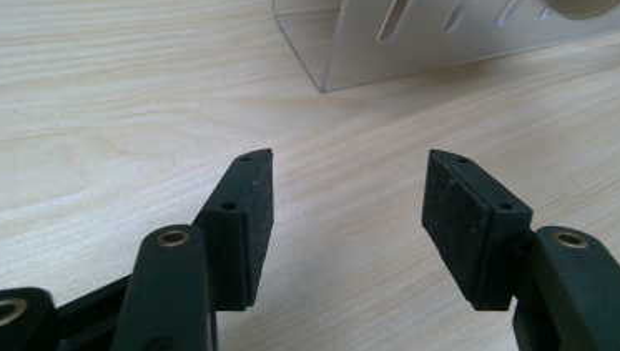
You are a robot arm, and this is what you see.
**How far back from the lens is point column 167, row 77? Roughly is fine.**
It's 7 inches away.

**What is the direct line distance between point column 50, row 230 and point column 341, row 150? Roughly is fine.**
Close to 4 inches.

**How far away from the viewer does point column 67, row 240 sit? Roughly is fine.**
5 inches, roughly.

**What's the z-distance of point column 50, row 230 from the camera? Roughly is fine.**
Close to 5 inches.

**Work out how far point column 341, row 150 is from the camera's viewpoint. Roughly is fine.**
Point column 341, row 150 sits about 7 inches away.

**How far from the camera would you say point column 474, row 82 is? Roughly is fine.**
8 inches, roughly.

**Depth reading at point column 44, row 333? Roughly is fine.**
I'd estimate 2 inches.

